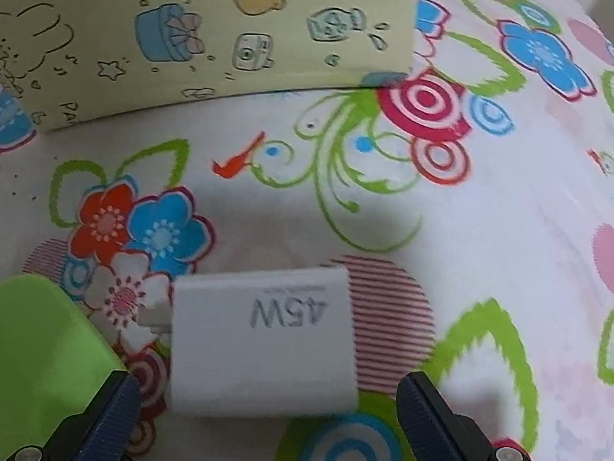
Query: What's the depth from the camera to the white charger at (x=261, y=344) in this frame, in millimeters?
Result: Roughly 114 mm from the viewpoint.
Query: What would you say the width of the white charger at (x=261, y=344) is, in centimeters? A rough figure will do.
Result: Around 6 cm across.
